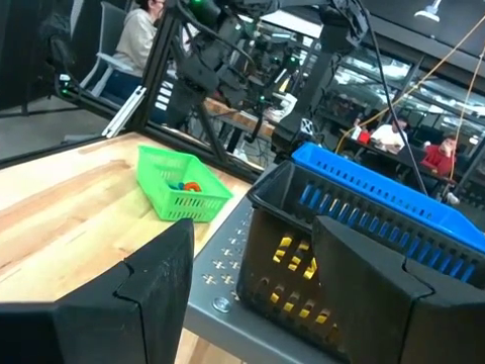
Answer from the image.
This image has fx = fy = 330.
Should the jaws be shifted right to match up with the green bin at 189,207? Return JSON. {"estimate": false}
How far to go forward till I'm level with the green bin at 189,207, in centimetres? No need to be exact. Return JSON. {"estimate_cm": 33}
